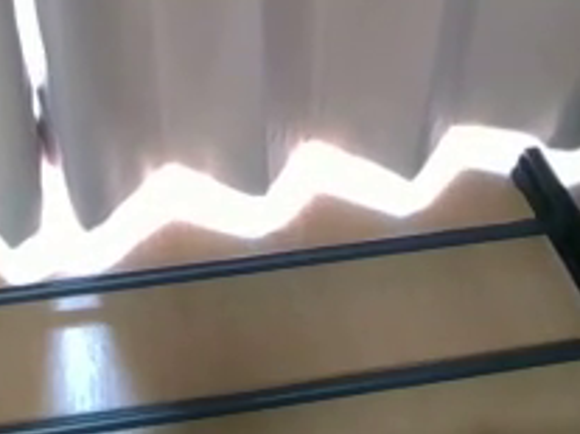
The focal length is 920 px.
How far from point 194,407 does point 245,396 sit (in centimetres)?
4.9

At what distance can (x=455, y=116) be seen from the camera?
3.416 feet

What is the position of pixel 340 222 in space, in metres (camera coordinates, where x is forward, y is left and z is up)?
(1.048, -0.053, -0.003)

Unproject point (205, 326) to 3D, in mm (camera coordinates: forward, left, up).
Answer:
(948, 88, -108)

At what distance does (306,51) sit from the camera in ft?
3.063

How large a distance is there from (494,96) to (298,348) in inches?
14.20

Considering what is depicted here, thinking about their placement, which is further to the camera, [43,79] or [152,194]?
[152,194]

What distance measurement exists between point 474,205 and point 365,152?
142mm

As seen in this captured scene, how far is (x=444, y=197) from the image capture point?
1.082 metres

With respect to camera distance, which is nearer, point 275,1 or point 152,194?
point 275,1

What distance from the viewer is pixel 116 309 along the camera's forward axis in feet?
3.126

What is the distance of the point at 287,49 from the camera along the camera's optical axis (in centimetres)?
91.2

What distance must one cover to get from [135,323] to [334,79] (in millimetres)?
325

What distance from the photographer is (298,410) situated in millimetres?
892

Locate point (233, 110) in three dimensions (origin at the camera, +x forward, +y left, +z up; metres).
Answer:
(0.944, 0.060, 0.112)

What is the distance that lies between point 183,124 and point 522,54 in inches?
14.67

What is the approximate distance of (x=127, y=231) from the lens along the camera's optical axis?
39.86 inches

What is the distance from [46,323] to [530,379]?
480mm

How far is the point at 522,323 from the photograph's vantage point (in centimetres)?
97.5

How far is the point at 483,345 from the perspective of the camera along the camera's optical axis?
953mm
